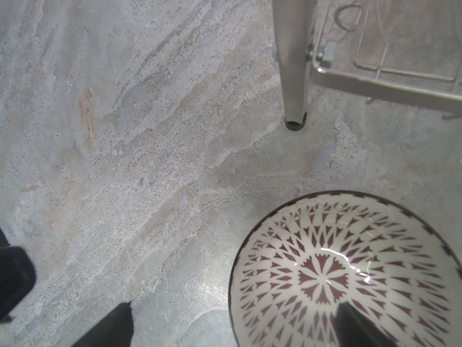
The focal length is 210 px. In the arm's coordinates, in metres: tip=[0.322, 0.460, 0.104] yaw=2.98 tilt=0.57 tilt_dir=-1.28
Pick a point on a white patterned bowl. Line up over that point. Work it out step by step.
White patterned bowl: at (341, 246)
Going straight down, the gripper lands at: (249, 282)
Error right in the picture ≈ 0.059 m
Error up in the picture ≈ 0.018 m
Picture right, in the arm's axes = (cos(yaw), sin(yaw)) = (cos(2.98), sin(2.98)) = (-0.987, 0.161)
Picture up, in the arm's axes = (-sin(yaw), cos(yaw)) = (-0.161, -0.987)
Move = error right * picture right + error up * picture up = 0.059 * (-0.987, 0.161) + 0.018 * (-0.161, -0.987) = (-0.061, -0.008) m
Target = tip + move = (0.322, 0.460) + (-0.061, -0.008) = (0.261, 0.452) m
Length of the move = sqrt((-0.061)^2 + (-0.008)^2) = 0.062 m
Lined up before moving (within 0.02 m)? 0.062 >= 0.02, so no
